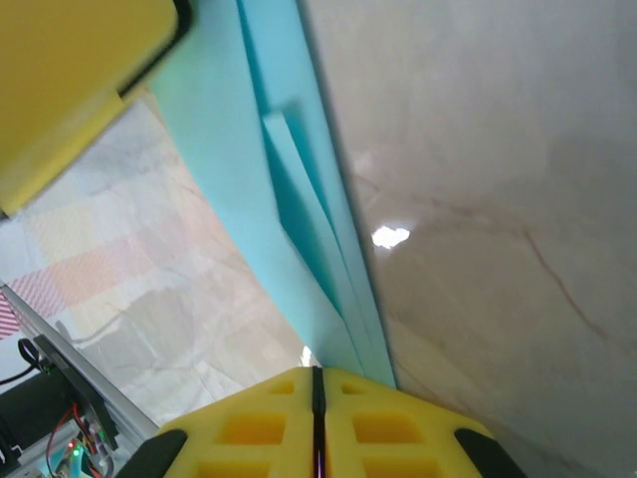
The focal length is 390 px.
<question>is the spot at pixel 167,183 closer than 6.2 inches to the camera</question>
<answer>yes</answer>
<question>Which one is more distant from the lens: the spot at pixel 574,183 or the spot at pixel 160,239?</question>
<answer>That's the spot at pixel 160,239.</answer>
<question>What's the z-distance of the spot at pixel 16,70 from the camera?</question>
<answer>That's 1.7 inches.</answer>
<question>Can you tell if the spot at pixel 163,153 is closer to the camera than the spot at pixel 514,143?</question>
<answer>no</answer>
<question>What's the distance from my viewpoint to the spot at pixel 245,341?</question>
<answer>Depth: 4.6 inches.</answer>
